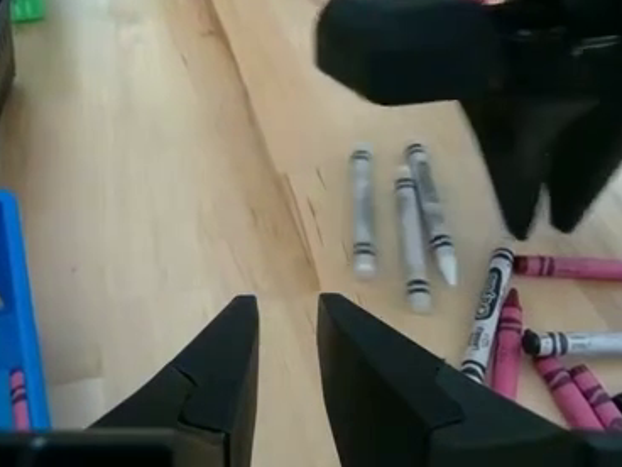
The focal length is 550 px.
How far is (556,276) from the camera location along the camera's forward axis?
0.837 feet

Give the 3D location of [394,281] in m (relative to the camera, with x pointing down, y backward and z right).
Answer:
(0.021, -0.243, 0.035)

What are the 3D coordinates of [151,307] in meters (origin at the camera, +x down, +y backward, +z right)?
(0.030, -0.220, -0.066)

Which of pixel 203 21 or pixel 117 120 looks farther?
pixel 203 21

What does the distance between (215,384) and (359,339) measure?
0.026m

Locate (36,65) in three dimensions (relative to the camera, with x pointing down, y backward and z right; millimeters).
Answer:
(-104, -318, -170)

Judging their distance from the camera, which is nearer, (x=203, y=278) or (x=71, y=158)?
(x=203, y=278)

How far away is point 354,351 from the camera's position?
83 mm

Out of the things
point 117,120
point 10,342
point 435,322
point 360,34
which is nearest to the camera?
point 360,34

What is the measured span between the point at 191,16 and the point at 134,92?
0.093 meters

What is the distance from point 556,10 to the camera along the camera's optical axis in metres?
0.184

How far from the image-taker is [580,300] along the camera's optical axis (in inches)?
9.77

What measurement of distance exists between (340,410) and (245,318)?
0.021 meters

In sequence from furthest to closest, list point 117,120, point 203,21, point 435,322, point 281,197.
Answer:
point 203,21 → point 117,120 → point 281,197 → point 435,322

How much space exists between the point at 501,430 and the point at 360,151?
0.792 feet

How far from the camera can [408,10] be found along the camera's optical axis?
0.161 m

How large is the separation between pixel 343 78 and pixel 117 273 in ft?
0.409

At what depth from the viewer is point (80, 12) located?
361 mm

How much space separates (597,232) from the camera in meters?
0.276

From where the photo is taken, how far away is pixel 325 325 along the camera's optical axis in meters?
0.099

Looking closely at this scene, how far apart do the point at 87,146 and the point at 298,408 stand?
174mm

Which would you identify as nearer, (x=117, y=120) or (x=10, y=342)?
(x=10, y=342)

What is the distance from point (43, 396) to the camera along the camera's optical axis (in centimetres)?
13.9
